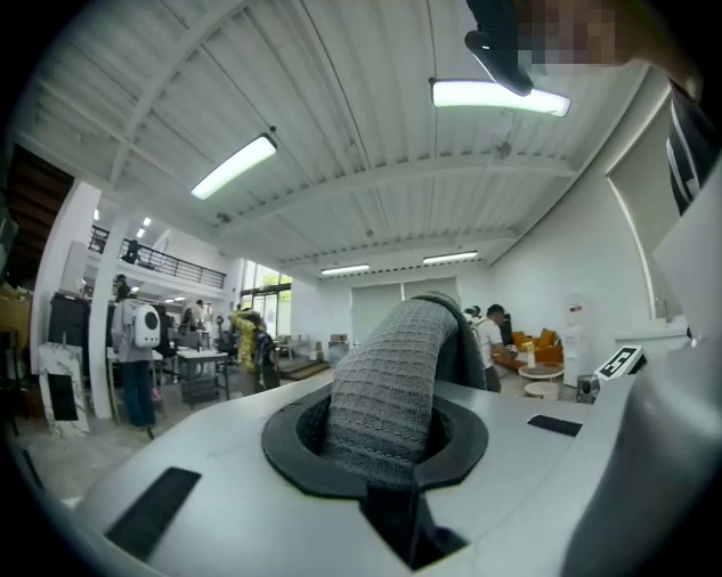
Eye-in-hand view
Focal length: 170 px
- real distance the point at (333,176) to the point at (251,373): 256.4cm
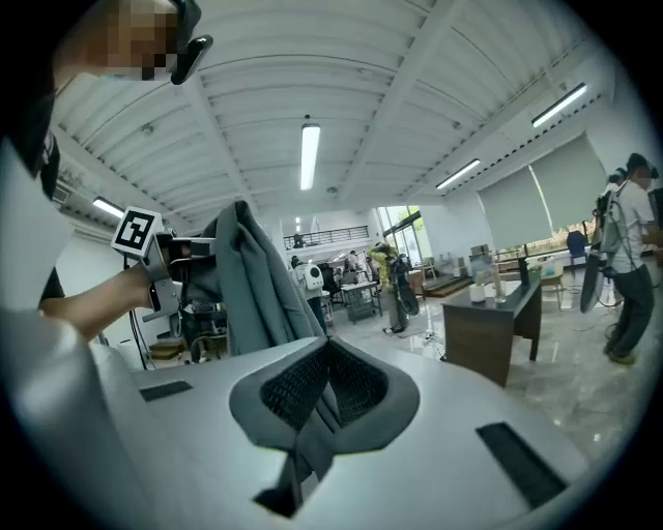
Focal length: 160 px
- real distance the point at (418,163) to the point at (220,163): 346.9cm
